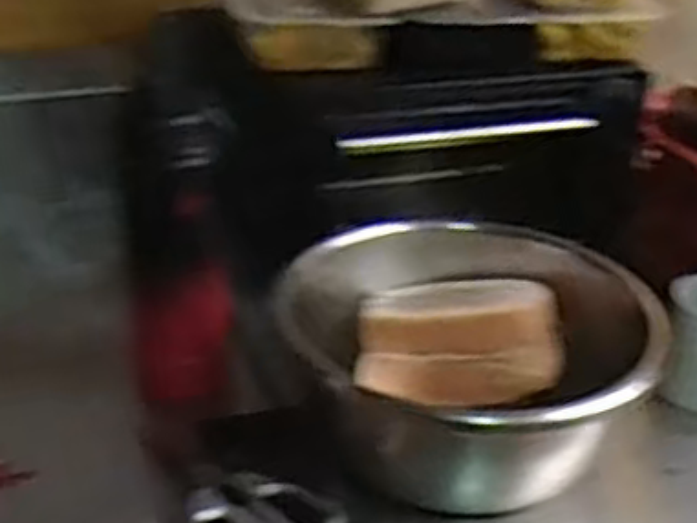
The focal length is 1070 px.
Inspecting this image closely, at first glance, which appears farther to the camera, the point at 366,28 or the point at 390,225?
the point at 366,28

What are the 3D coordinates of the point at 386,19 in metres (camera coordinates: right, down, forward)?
(0.034, -0.201, 0.921)

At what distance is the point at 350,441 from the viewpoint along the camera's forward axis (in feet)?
2.46

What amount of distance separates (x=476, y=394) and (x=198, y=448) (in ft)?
0.70

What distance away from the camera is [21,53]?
1.11 metres

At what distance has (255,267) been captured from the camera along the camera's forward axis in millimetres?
985

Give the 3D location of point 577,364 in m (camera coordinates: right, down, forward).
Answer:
(0.191, 0.086, 0.878)

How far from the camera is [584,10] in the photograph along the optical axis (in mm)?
963

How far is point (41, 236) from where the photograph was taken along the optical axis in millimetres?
1089

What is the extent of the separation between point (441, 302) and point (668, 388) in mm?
208

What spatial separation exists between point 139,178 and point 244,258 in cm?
18.3

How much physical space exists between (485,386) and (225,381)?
0.21 metres

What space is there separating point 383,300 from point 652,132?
360 mm

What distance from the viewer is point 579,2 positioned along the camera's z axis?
96.0 centimetres

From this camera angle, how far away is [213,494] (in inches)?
29.65

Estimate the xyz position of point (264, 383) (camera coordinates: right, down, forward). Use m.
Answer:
(-0.069, 0.103, 0.906)

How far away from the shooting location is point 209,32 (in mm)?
1073

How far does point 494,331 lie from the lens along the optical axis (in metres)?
0.81

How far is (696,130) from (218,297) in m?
0.47
